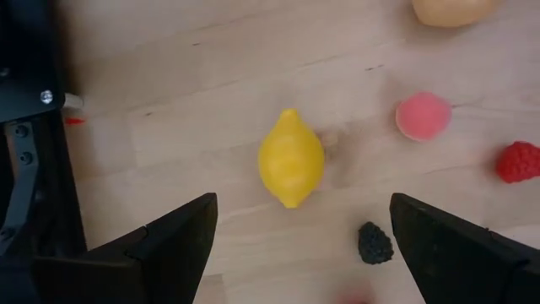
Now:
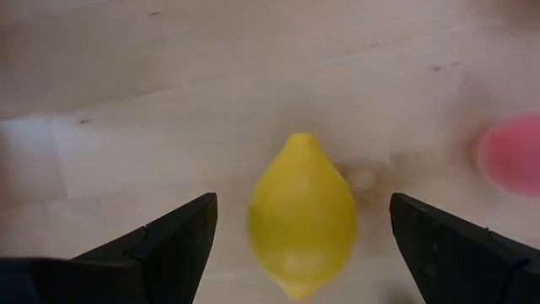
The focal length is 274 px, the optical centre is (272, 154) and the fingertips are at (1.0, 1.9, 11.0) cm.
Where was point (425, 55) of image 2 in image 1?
[362, 61]
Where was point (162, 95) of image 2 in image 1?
[202, 94]
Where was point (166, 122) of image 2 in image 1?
[205, 111]
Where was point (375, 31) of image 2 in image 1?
[333, 48]
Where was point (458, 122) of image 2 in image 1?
[384, 101]
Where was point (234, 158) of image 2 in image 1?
[248, 131]
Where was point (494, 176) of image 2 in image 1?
[407, 132]
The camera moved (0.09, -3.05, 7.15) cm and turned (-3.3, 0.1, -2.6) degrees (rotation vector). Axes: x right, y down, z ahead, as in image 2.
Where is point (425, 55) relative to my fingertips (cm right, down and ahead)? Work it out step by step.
In image 1: (362, 61)
Lens distortion: small
With the camera's turn undone = (362, 61) rotated by (3.3, -0.1, 2.6) degrees = (368, 47)
Shift in x = 368 − 425 = -57 px
Pixels from centre = 368 − 272 = 96 px
Depth = (focal length × move right − pixels from centre × move ahead) ÷ shift = (274 × 0.09 − 96 × 7.15) ÷ (-57) = (24.66 − 686.4) ÷ (-57) = -661.74 ÷ (-57) = 11.6 cm
Right of the camera = (x − centre x) × depth ÷ focal length = (425 − 272) × 11.6 ÷ 274 = 6.5 cm
Down from the camera = (y − centre y) × depth ÷ focal length = (55 − 154) × 11.6 ÷ 274 = -4.2 cm
Offset = (right, down, depth) − fingertips = (6.5, -4.2, 11.6) − (1.0, 1.9, 11.0) = (5.5, -6.1, 0.6) cm
Between the fingers? no
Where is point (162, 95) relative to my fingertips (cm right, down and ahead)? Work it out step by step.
In image 1: (202, 94)
Lens distortion: small
With the camera's turn undone = (202, 94) rotated by (3.3, -0.1, 2.6) degrees = (204, 74)
Shift in x = 204 − 162 = 42 px
Pixels from centre = 204 − 272 = -68 px
Depth = (focal length × move right − pixels from centre × move ahead) ÷ shift = (274 × 0.09 − (-68) × 7.15) ÷ 42 = (24.66 − (-486.2)) ÷ 42 = 510.86 ÷ 42 = 12.2 cm
Right of the camera = (x − centre x) × depth ÷ focal length = (162 − 272) × 12.2 ÷ 274 = -4.9 cm
Down from the camera = (y − centre y) × depth ÷ focal length = (95 − 154) × 12.2 ÷ 274 = -2.6 cm
Offset = (right, down, depth) − fingertips = (-4.9, -2.6, 12.2) − (1.0, 1.9, 11.0) = (-5.9, -4.5, 1.2) cm
Between the fingers? no
